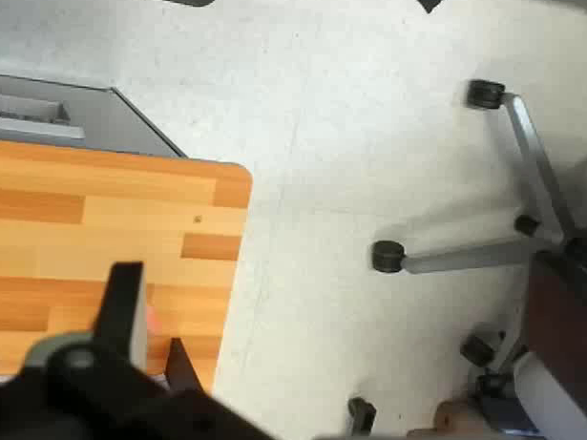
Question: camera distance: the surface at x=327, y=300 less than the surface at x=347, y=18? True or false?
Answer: False.

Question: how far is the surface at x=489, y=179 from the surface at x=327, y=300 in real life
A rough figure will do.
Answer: I'd say 0.4 m.

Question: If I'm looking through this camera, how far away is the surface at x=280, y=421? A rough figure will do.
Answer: About 1.6 m.

